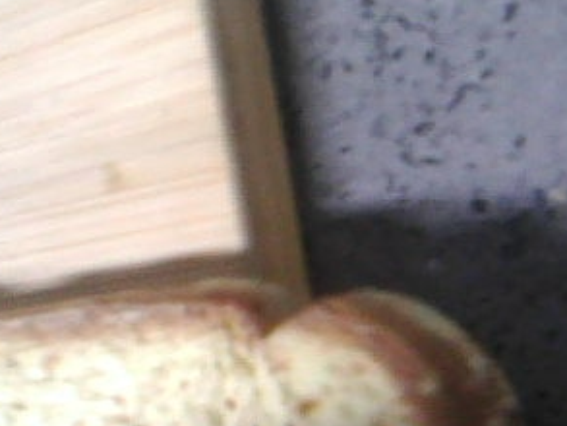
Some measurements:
What distance separates the surface at <49, 49> from the surface at <471, 295>? Measure in millimetres.
Answer:
about 78 mm
what depth is the surface at <451, 233> at
Measure in millimetres.
Answer:
about 140 mm
Compare the depth of the surface at <49, 49> and the surface at <484, 182>; which is closer to the camera?
Answer:
the surface at <484, 182>
